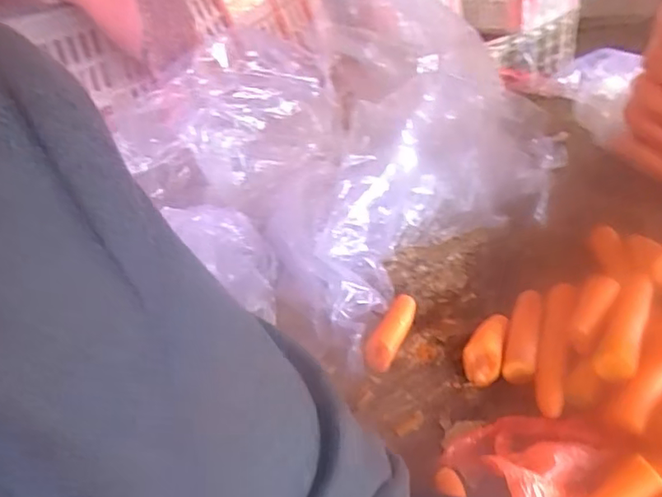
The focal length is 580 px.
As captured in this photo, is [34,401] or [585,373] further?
[585,373]

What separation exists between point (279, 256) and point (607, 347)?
1.400ft

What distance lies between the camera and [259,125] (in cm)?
90.8

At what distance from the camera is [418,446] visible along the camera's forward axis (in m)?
0.603

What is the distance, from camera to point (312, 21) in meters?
1.100

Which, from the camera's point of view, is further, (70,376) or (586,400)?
(586,400)

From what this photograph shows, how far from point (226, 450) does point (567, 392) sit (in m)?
0.507

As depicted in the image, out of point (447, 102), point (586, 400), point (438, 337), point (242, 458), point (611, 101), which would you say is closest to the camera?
point (242, 458)

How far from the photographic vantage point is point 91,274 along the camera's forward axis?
16.6cm

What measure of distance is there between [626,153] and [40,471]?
1062mm

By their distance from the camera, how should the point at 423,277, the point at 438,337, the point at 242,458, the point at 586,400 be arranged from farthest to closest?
the point at 423,277
the point at 438,337
the point at 586,400
the point at 242,458

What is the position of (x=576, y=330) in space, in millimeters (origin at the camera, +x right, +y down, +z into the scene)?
(283, 95, 634)

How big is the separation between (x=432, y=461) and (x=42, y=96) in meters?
0.517

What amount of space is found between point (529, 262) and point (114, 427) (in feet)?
2.536

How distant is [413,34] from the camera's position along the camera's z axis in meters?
1.079

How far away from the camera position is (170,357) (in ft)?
0.602

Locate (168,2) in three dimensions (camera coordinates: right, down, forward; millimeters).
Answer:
(-207, -313, 838)

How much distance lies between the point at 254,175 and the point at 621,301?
53.5cm

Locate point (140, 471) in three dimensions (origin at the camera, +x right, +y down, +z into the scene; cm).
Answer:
(-5.7, 6.7, 17.3)

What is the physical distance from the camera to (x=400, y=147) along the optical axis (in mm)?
791

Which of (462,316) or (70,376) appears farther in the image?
(462,316)

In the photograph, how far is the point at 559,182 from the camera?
1.070 meters

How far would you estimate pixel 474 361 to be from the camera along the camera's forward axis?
660 millimetres
